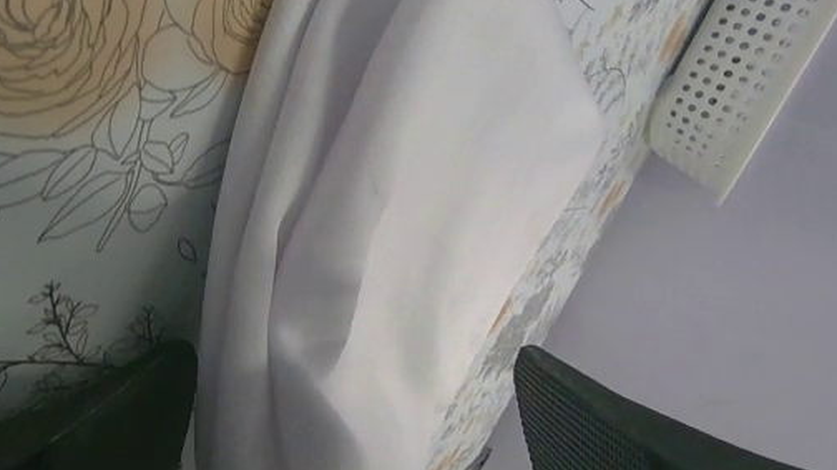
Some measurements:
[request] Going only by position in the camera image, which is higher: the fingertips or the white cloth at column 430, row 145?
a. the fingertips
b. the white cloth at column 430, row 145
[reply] b
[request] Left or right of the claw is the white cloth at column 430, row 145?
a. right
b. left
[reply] a
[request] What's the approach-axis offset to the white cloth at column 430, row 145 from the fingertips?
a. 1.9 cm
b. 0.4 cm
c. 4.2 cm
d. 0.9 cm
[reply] c
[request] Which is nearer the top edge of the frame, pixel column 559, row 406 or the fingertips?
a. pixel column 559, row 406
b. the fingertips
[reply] b
